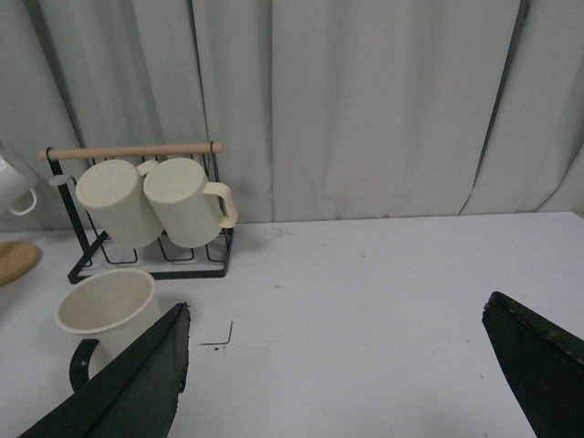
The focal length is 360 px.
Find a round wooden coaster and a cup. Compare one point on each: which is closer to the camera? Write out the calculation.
Round wooden coaster: at (19, 255), depth: about 57.0 cm
Cup: at (181, 195), depth: about 42.6 cm
Depths: 42.6 < 57.0
Closer: cup
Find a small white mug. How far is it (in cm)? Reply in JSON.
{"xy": [112, 306], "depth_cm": 41.6}
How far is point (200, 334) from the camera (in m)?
0.436
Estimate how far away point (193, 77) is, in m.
0.486
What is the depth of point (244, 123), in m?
0.531
